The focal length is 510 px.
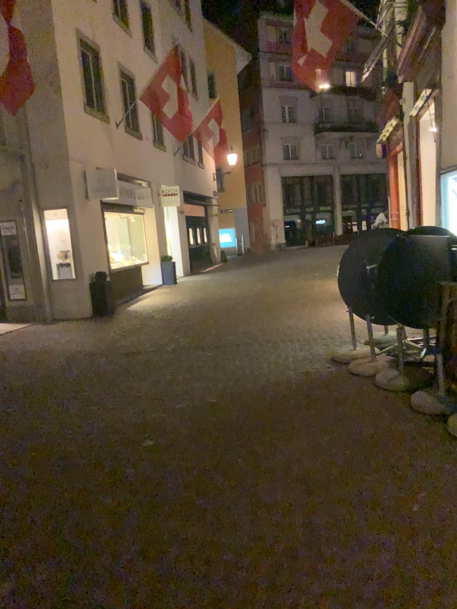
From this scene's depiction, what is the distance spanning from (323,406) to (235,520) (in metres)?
1.58

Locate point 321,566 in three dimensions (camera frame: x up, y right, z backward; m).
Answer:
(-1.15, 0.40, -2.17)

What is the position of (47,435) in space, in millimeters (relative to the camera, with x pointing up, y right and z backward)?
(-1125, -1471, -4148)

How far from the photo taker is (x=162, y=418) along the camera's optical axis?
4207 mm

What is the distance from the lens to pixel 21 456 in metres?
3.80

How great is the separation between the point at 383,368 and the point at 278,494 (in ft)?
7.11

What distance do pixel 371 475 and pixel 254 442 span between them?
0.89m

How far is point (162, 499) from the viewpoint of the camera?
2.90 meters

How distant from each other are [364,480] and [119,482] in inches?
58.9

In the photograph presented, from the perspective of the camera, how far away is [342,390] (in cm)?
427

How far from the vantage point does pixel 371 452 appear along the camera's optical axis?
10.2 feet

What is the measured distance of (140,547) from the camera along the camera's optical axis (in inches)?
98.0

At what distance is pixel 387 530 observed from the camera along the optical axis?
7.67 ft

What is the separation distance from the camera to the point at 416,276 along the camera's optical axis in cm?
450

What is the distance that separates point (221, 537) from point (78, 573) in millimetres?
685

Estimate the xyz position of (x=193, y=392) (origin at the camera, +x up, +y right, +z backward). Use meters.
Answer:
(-0.89, -0.33, -4.77)

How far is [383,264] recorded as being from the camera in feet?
15.7
